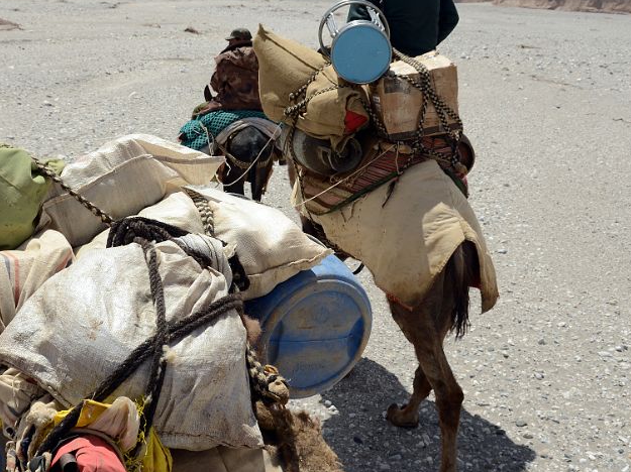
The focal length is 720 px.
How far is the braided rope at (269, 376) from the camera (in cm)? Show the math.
Edge pixels: (255, 346), (264, 402)
Physical size ≈ 15.8 cm
Apparent size = √((264 − 255)² + (402 − 346)²) = 57 px
Depth = focal length × physical size / apparent size = 720 × 15.8 / 57 = 199.6 cm
